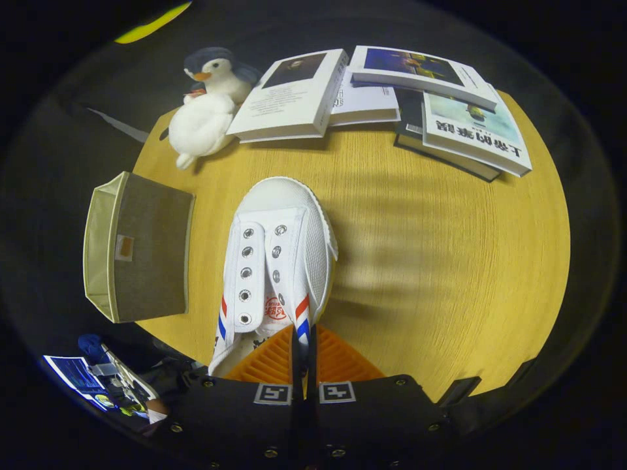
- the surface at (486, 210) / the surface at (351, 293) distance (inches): 10
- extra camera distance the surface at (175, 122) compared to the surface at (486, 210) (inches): 2
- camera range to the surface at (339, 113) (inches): 11
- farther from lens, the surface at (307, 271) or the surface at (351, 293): surface at (351, 293)
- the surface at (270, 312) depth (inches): 6
